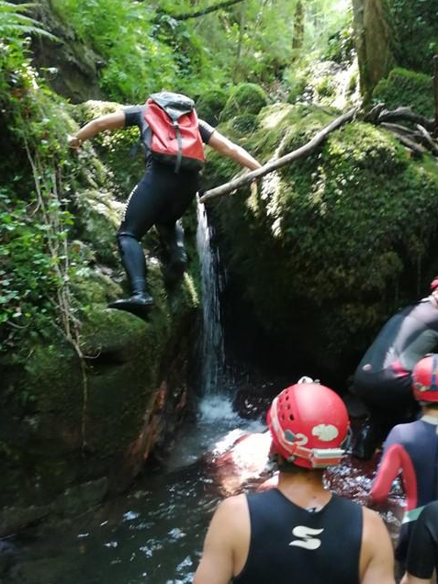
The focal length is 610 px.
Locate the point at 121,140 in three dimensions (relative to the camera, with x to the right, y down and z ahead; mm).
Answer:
(-1205, -1881, 7651)

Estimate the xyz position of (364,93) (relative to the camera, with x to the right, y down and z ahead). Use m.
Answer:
(2.36, -3.22, 9.94)

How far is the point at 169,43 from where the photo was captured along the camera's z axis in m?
15.7

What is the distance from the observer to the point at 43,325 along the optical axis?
5005mm

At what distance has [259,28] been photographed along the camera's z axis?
65.9ft

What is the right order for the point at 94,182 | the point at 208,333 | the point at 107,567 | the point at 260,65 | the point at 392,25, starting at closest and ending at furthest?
1. the point at 107,567
2. the point at 94,182
3. the point at 208,333
4. the point at 392,25
5. the point at 260,65

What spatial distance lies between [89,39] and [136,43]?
967mm

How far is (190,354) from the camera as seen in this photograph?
7.57 meters

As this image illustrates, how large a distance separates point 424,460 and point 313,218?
426 cm

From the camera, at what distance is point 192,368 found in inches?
315

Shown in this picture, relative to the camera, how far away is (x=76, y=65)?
10.3 metres

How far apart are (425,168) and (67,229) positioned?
4.44 m

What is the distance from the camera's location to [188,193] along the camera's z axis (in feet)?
20.5

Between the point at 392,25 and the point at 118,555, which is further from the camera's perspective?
the point at 392,25

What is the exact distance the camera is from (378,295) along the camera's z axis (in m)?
7.22

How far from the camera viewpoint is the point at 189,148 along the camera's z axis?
5.88 m

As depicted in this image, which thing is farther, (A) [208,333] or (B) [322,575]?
(A) [208,333]

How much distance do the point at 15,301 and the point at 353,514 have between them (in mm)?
3672

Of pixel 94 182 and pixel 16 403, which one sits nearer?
pixel 16 403

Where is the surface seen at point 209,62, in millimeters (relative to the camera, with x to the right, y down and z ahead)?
(-233, -5961, 16090)

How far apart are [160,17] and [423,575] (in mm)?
16208

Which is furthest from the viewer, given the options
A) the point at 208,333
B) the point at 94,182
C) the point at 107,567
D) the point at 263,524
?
the point at 208,333

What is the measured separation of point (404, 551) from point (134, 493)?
3362 millimetres
